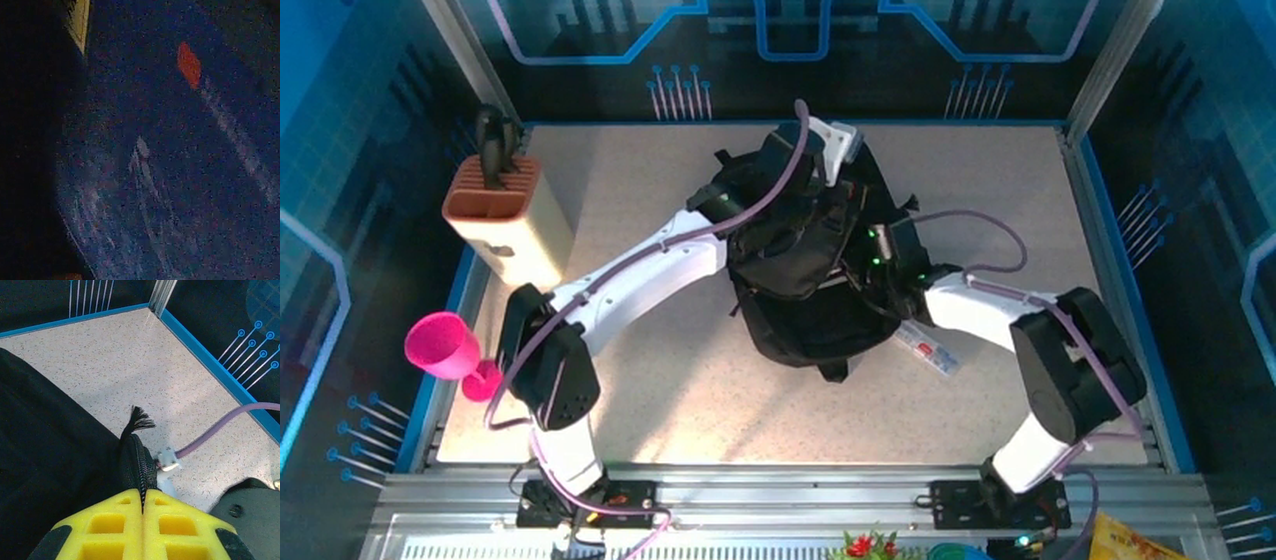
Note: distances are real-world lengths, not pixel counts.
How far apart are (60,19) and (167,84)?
0.126 feet

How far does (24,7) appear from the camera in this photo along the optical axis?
125 millimetres

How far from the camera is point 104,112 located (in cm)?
11.2

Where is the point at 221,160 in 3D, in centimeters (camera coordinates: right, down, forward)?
(1.6, 0.4, 8.6)

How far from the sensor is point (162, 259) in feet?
0.364

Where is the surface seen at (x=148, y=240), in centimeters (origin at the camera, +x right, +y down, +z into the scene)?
(0.2, 2.5, 11.3)

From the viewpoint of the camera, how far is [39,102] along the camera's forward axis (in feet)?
0.439

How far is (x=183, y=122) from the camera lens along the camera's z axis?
0.092 meters

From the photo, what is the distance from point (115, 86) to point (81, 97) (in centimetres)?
1.6

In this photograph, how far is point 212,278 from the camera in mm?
99

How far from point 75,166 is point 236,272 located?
5.8 cm

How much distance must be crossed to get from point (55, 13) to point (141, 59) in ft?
0.105

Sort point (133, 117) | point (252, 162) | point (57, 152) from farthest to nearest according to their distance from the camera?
point (57, 152) > point (133, 117) > point (252, 162)

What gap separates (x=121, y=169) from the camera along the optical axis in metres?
0.114

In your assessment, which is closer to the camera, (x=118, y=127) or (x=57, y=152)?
(x=118, y=127)

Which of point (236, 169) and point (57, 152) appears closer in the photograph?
point (236, 169)

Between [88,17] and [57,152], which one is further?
[57,152]

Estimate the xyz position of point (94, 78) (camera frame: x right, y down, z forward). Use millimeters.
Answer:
(-11, -15, 111)

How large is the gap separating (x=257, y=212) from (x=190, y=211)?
0.019 metres

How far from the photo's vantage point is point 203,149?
8.9cm

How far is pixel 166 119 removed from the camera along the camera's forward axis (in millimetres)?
96

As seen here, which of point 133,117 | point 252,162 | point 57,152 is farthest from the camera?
point 57,152
